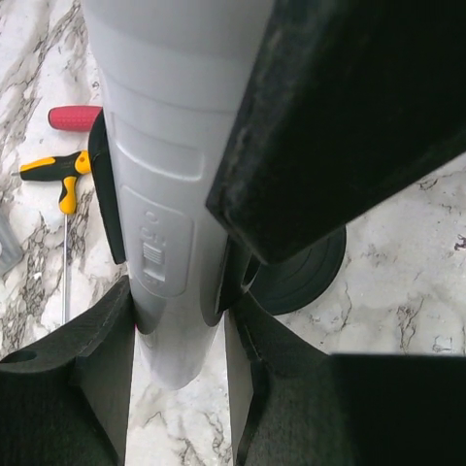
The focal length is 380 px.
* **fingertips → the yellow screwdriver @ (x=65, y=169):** 9.0 inches
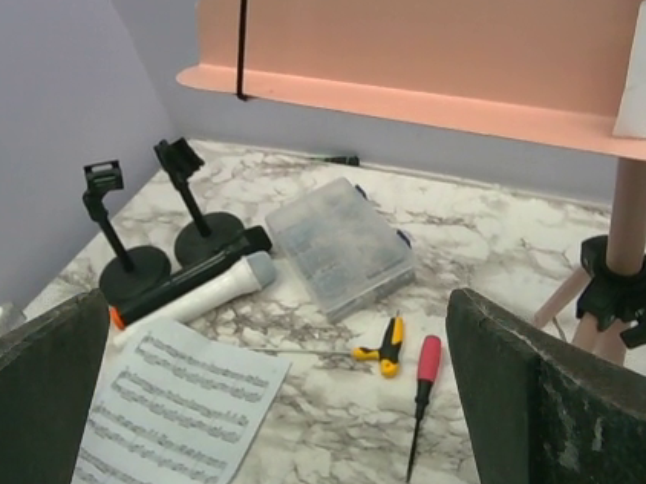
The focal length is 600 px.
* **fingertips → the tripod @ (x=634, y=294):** 10.8 inches
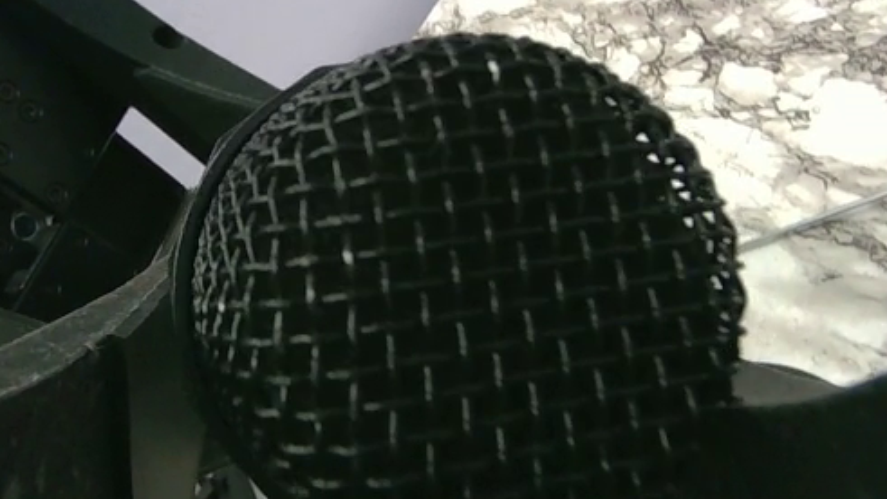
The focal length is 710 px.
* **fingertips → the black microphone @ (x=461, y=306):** 3.0 inches
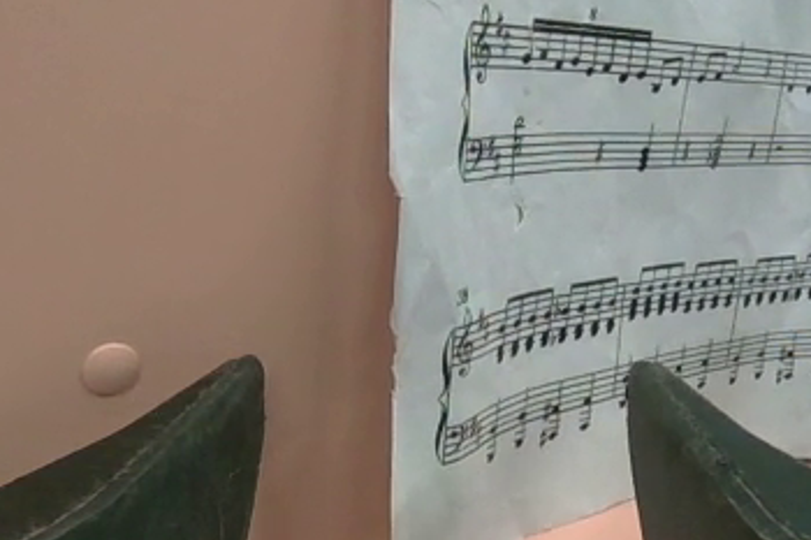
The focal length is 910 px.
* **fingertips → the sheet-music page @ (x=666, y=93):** 3.2 inches
